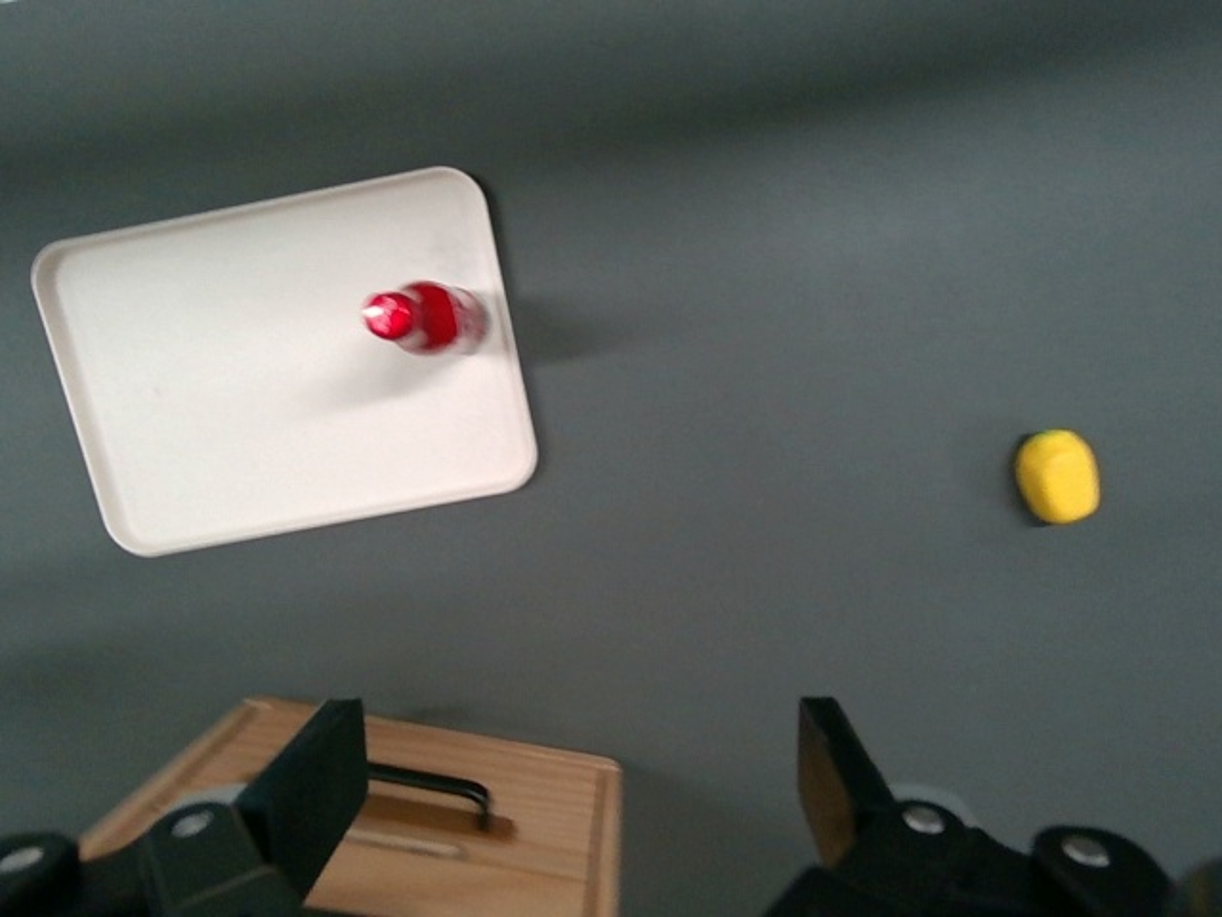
Input: The tray — how wide is it in reality? Answer in mm. Just the number.
Output: 268
Input: How long would the tray be if I held it up to a ruler? Answer in mm. Just the number.
Output: 379
Input: Is the tray farther from the camera than the bottle, or is it the other way around?
Output: tray
